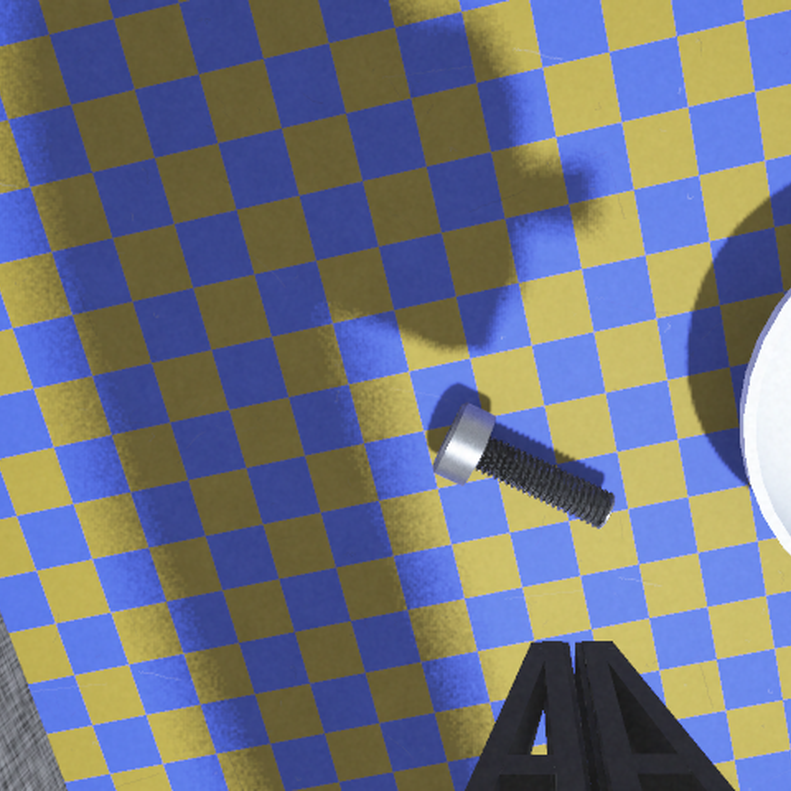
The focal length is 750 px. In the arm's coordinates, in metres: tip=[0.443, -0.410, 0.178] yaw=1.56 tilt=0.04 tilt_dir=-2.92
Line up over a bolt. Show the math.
Bolt: at (516, 468)
Spot straight below the gripper: (542, 455)
Offset right in the image: about -0.008 m
Offset up in the image: about 0.001 m
Image right, in the arm's axes = (cos(yaw), sin(yaw)) = (cos(1.56), sin(1.56)) = (0.011, 1.000)
Image up, in the arm's axes = (-sin(yaw), cos(yaw)) = (-1.000, 0.011)
Move = offset right * image right + offset up * image up = -0.008 * (0.011, 1.000) + 0.001 * (-1.000, 0.011) = (-0.001, -0.008) m
Goal = tip + move = (0.443, -0.410) + (-0.001, -0.008) = (0.442, -0.418) m
Length of the move = sqrt((-0.001)^2 + (-0.008)^2) = 0.008 m
Lined up before the move (within 0.02 m)? 0.008 < 0.02, so yes
